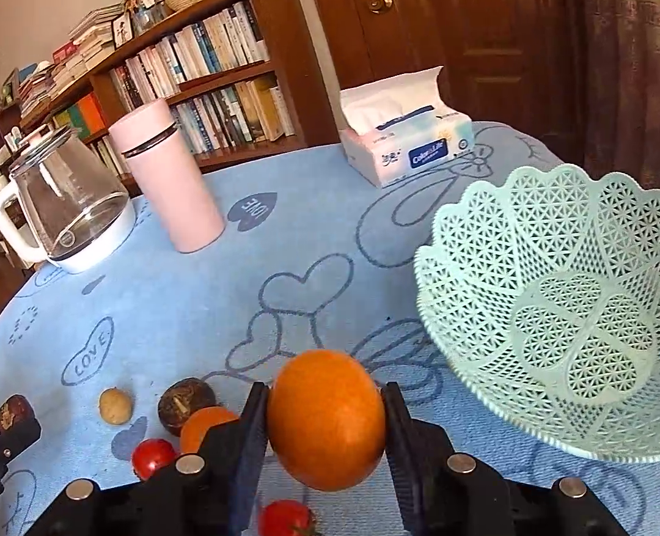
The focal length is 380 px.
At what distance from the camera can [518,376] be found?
183 mm

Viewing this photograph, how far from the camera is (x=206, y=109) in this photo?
1.185m

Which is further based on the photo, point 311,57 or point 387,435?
point 311,57

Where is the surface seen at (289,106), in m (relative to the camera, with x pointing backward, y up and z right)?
(-1.021, 0.473, -0.115)

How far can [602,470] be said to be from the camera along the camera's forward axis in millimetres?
130

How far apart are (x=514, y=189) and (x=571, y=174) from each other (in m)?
0.050

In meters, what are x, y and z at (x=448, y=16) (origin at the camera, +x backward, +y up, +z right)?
(-0.883, 0.744, 0.345)

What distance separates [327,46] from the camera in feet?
3.514

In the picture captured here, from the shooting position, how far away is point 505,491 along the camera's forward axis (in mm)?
61

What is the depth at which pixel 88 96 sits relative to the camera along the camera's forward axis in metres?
1.318

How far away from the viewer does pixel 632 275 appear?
0.667 feet

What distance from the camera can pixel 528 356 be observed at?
0.638ft

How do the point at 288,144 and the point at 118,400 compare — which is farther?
the point at 288,144

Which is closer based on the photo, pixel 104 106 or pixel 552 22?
pixel 552 22

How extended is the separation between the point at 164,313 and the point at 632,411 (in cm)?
36.0

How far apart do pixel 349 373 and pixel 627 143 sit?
0.846 meters

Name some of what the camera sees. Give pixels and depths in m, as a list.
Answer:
- mint lattice basket (473,291): 0.224 m
- small tan fruit (116,405): 0.223 m
- red cherry tomato (285,524): 0.140 m

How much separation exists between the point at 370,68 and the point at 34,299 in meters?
1.094
